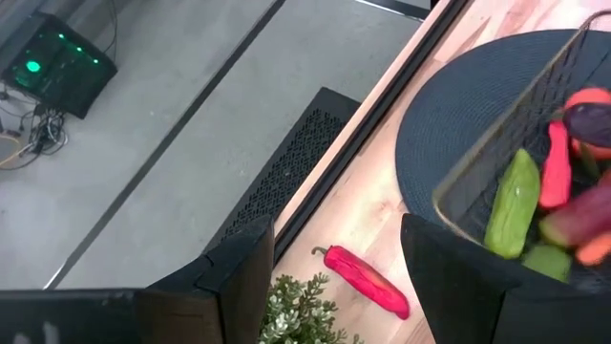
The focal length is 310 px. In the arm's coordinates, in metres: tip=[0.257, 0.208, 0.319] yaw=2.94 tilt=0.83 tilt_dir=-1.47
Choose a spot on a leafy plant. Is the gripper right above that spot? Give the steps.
Leafy plant: pixel (298, 321)
Going straight down, the gripper lands at: (396, 293)
Error right in the picture ~ -0.083 m
Error up in the picture ~ -0.030 m
Picture right, in the arm's axes = (cos(yaw), sin(yaw)) = (cos(2.94), sin(2.94)) = (-0.980, 0.200)
Picture up, in the arm's axes = (-sin(yaw), cos(yaw)) = (-0.200, -0.980)
Move = error right * picture right + error up * picture up = -0.083 * (-0.980, 0.200) + (-0.030) * (-0.200, -0.980) = (0.087, 0.013) m
Goal = tip + move = (0.257, 0.208) + (0.087, 0.013) = (0.344, 0.221) m
Distance to move = sqrt(0.087**2 + 0.013**2) = 0.088 m
Lined up (within 0.02 m)? 0.088 >= 0.02, so no
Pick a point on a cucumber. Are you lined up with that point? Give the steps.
Cucumber: pixel (516, 199)
Going straight down, the gripper lands at: (396, 293)
Error right in the picture ~ 0.149 m
Error up in the picture ~ 0.097 m
Picture right, in the arm's axes = (cos(yaw), sin(yaw)) = (cos(2.94), sin(2.94)) = (-0.980, 0.200)
Picture up, in the arm's axes = (-sin(yaw), cos(yaw)) = (-0.200, -0.980)
Move = error right * picture right + error up * picture up = 0.149 * (-0.980, 0.200) + 0.097 * (-0.200, -0.980) = (-0.165, -0.065) m
Goal = tip + move = (0.257, 0.208) + (-0.165, -0.065) = (0.092, 0.143) m
Distance to move = sqrt((-0.165)**2 + (-0.065)**2) = 0.177 m
Lined up (within 0.02 m)? 0.177 >= 0.02, so no
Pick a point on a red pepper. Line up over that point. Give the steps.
Red pepper: pixel (342, 262)
Going straight down, the gripper lands at: (396, 293)
Error right in the picture ~ -0.063 m
Error up in the picture ~ 0.039 m
Picture right, in the arm's axes = (cos(yaw), sin(yaw)) = (cos(2.94), sin(2.94)) = (-0.980, 0.200)
Picture up, in the arm's axes = (-sin(yaw), cos(yaw)) = (-0.200, -0.980)
Move = error right * picture right + error up * picture up = -0.063 * (-0.980, 0.200) + 0.039 * (-0.200, -0.980) = (0.054, -0.051) m
Goal = tip + move = (0.257, 0.208) + (0.054, -0.051) = (0.311, 0.157) m
Distance to move = sqrt(0.054**2 + (-0.051)**2) = 0.074 m
Lined up before moving (within 0.02 m)? 0.074 >= 0.02, so no
